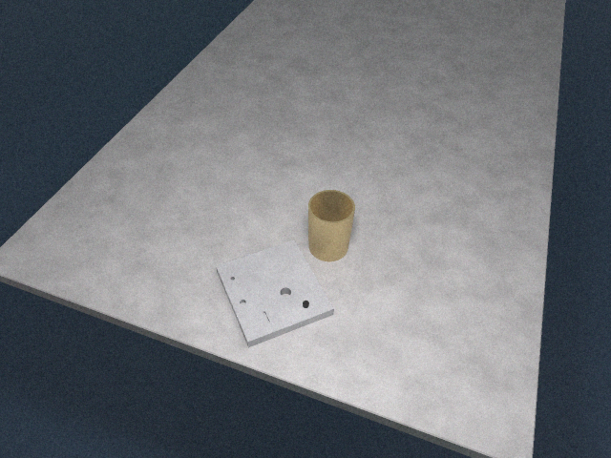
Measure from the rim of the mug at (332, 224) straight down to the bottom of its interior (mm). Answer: 111
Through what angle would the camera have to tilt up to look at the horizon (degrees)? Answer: 48
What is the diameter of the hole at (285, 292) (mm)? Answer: 20
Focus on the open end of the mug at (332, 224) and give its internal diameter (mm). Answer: 78
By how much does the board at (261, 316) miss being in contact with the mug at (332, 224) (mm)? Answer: 22
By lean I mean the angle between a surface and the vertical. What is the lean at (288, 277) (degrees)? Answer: 90
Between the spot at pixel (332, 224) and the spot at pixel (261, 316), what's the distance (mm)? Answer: 204
